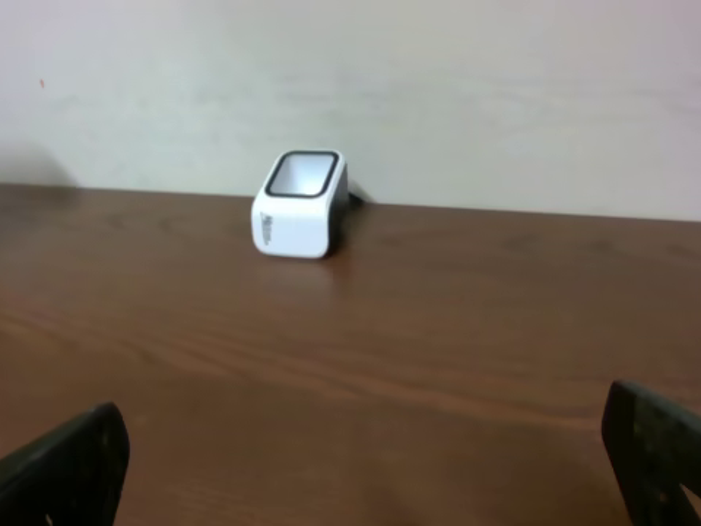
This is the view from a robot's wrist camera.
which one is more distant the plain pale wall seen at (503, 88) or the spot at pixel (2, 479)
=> the plain pale wall seen at (503, 88)
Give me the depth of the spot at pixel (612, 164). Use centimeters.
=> ~52 cm
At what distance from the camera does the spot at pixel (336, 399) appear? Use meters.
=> ~0.34 m
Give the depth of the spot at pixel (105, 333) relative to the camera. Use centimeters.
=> ~42 cm
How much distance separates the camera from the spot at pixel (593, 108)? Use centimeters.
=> ~50 cm
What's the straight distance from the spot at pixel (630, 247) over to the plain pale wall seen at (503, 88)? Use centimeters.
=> ~22 cm
